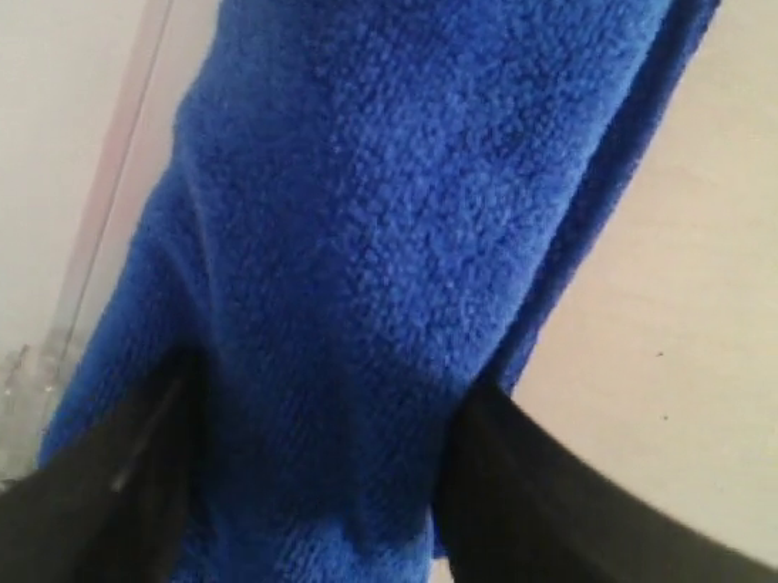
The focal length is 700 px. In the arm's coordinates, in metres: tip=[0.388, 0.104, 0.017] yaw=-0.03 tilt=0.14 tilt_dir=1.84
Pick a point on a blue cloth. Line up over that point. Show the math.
Blue cloth: pixel (418, 114)
Spot straight below the gripper: (317, 398)
Offset right in the picture ≈ 0.014 m
Offset up in the picture ≈ 0.049 m
Picture right, in the arm's axes = (cos(yaw), sin(yaw)) = (cos(-0.03), sin(-0.03)) = (1.000, -0.030)
Picture up, in the arm's axes = (-sin(yaw), cos(yaw)) = (0.030, 1.000)
Move = offset right · picture right + offset up · picture up = 0.014 · (1.000, -0.030) + 0.049 · (0.030, 1.000) = (0.015, 0.049) m
Target = tip + move = (0.388, 0.104) + (0.015, 0.049) = (0.403, 0.153) m
Length of the move = √(0.015² + 0.049²) = 0.051 m
Already lined up (within 0.02 m)? 0.051 ≥ 0.02, so no
